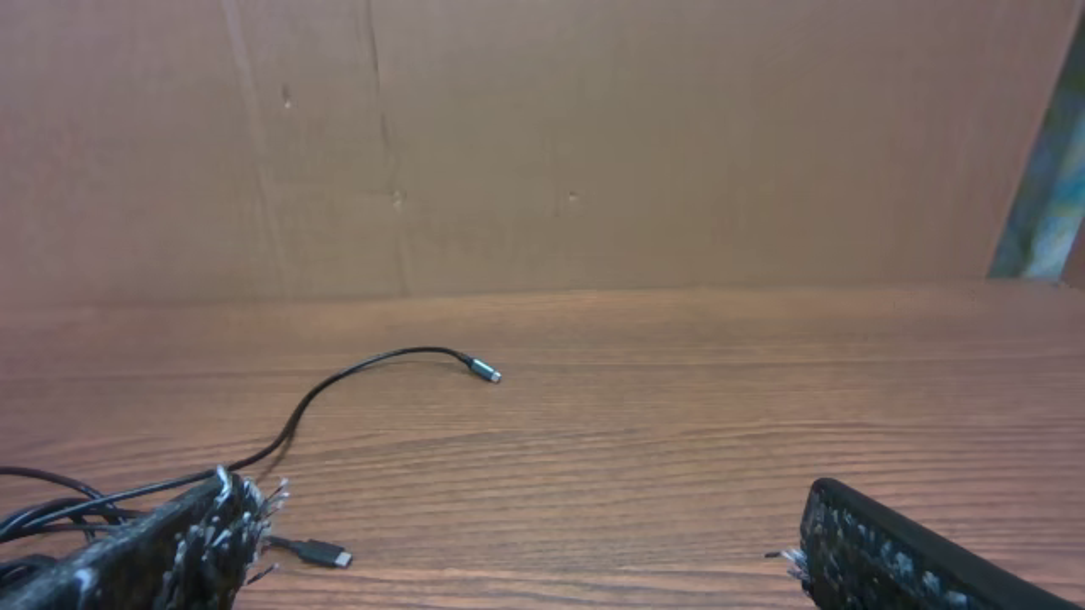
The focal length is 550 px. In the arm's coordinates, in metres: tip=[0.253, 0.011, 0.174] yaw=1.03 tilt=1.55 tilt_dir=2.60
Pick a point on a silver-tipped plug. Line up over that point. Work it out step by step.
Silver-tipped plug: pixel (480, 366)
Where the gripper would land: below the image
Gap right in the image ≈ -0.062 m
Gap up in the image ≈ 0.334 m
Image right, in the arm's axes = (cos(yaw), sin(yaw)) = (cos(1.03), sin(1.03)) = (0.515, 0.857)
Image up, in the arm's axes = (-sin(yaw), cos(yaw)) = (-0.857, 0.515)
Move = gap right × image right + gap up × image up = -0.062 × (0.515, 0.857) + 0.334 × (-0.857, 0.515) = (-0.318, 0.119) m
Goal = tip + move = (0.253, 0.011) + (-0.318, 0.119) = (-0.065, 0.130) m
Distance to move = √((-0.318)² + 0.119²) = 0.340 m
Lined up before the move (within 0.02 m)? 0.340 ≥ 0.02, so no
